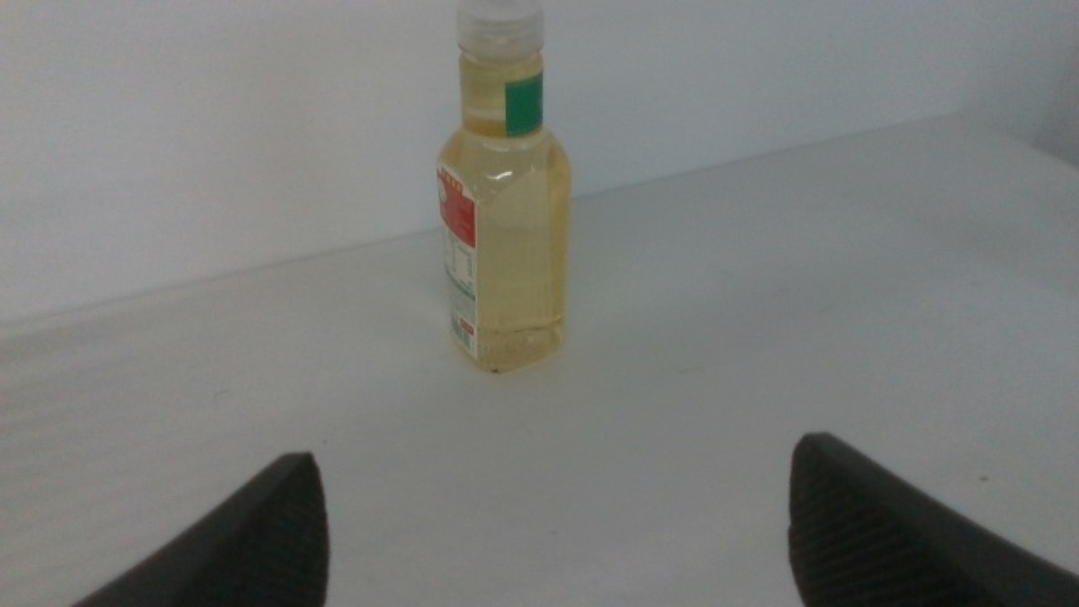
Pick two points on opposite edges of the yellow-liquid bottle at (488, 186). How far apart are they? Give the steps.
True span ≈ 7.0 cm
Edges: (437, 186), (570, 186)
Span in pixels = 570 − 437 = 133 px
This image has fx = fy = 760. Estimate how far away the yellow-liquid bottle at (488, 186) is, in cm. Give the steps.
Distance from the camera = focal length × true span ÷ span in pixels = 760 × 7.0 ÷ 133 = 40.0 cm
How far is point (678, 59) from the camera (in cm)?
58.6
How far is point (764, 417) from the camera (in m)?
0.448
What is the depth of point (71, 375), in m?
0.458
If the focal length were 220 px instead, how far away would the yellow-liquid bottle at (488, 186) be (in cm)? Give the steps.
Distance from the camera = focal length × true span ÷ span in pixels = 220 × 7.0 ÷ 133 = 11.6 cm
